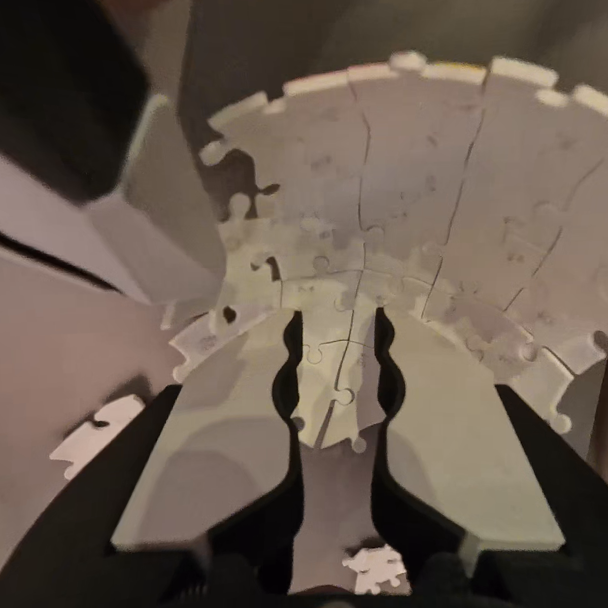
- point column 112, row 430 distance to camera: 15cm.
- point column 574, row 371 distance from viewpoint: 11cm.
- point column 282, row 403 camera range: 10cm.
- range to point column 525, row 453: 7cm.
